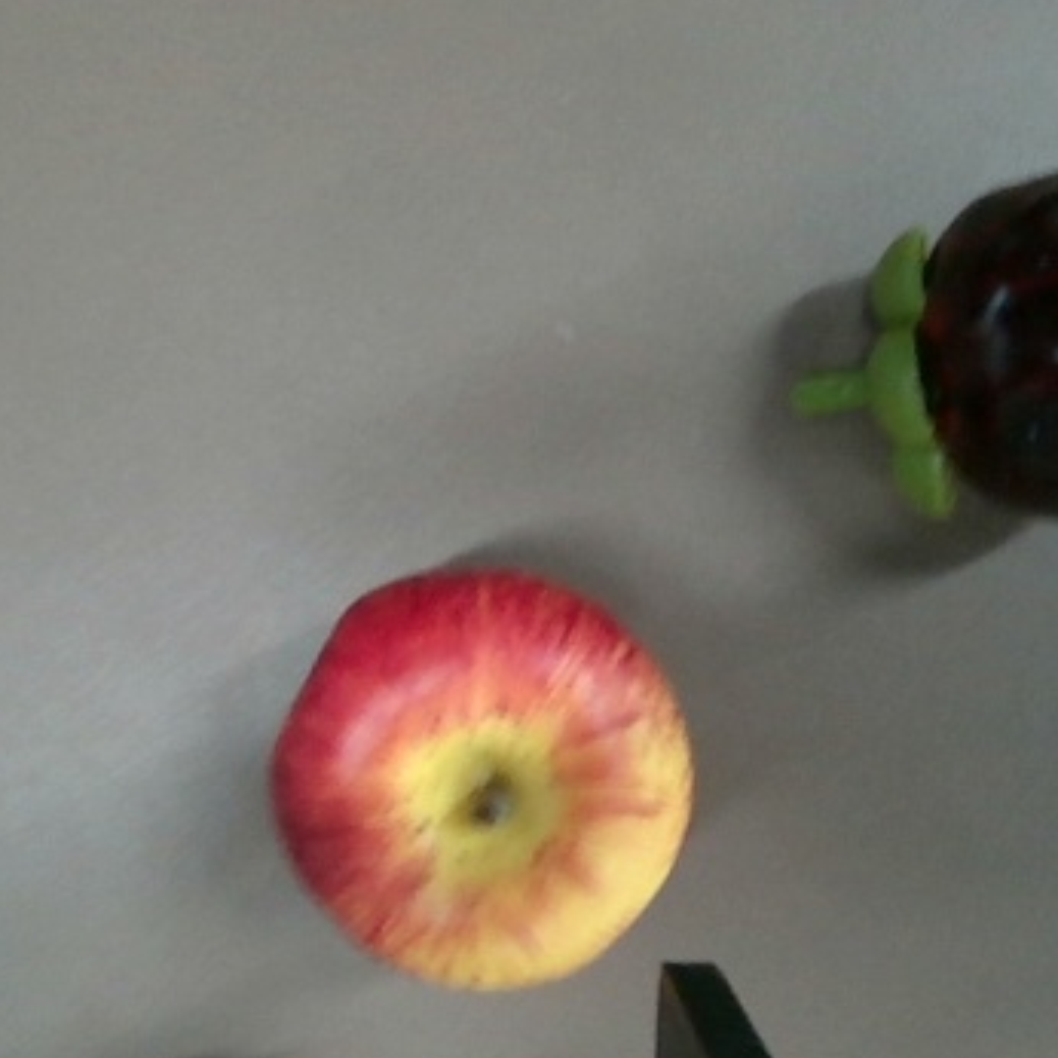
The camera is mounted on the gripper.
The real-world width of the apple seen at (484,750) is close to 7 cm.
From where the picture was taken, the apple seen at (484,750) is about 19 cm away.
